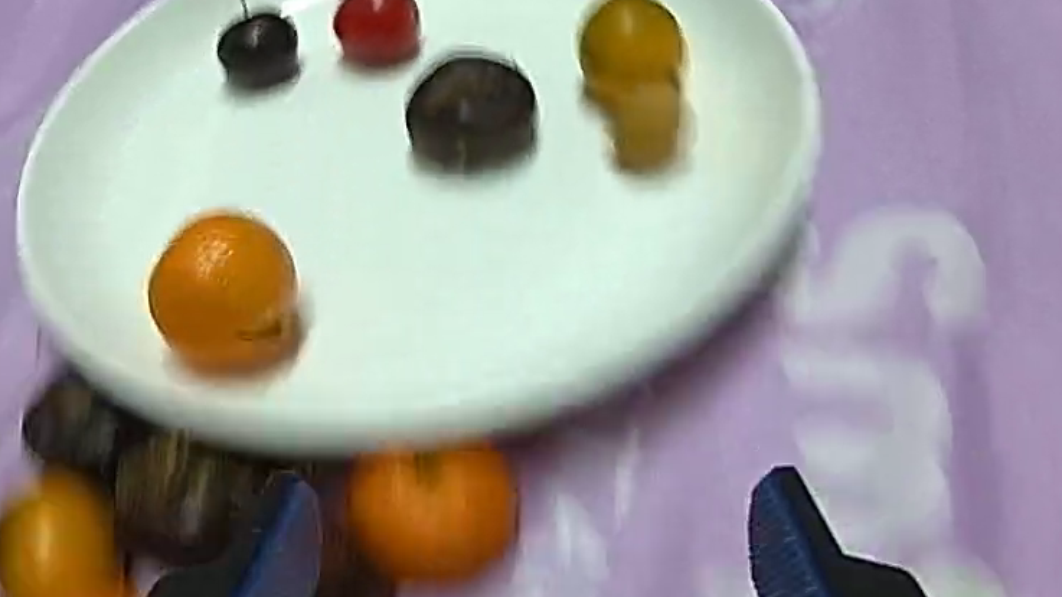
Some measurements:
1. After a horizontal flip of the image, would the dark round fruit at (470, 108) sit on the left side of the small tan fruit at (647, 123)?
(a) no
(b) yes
a
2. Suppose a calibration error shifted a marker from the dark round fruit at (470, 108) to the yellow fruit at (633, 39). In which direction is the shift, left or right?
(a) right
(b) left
a
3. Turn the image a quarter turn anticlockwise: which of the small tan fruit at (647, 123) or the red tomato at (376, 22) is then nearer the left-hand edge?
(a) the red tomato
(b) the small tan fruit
a
